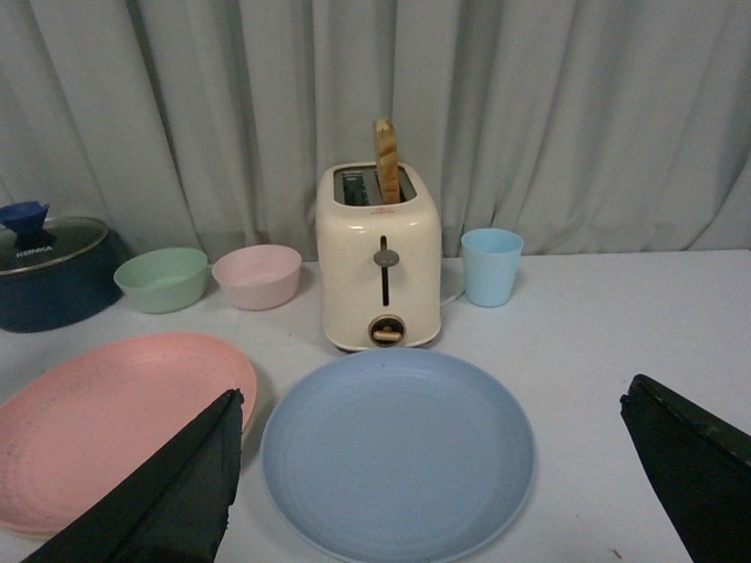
<question>After going 0.44 m forward, am I still short of the blue plate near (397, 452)?</question>
<answer>nope</answer>
